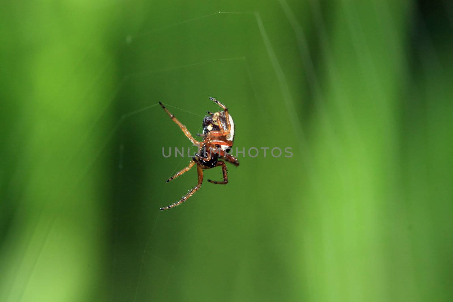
Query: Where along the depth axis is the point at column 391, row 223, counting from the camera? Round it.
Result: Somewhere near 0.04 meters.
Query: How distant is the point at column 391, row 223 from the spider at column 209, row 147? Round it.
Result: I'd say 0.02 meters.
Query: So how far is the point at column 108, row 226 from the point at column 318, row 41? Round it.
Result: That's roughly 0.03 meters.
Query: From the camera, how far is the spider at column 209, row 147? Round it.
Result: Somewhere near 0.05 meters.
Query: Tell me if the point at column 234, row 245 is nearer to the camera than 0.02 meters. Reply YES or NO.
Result: NO
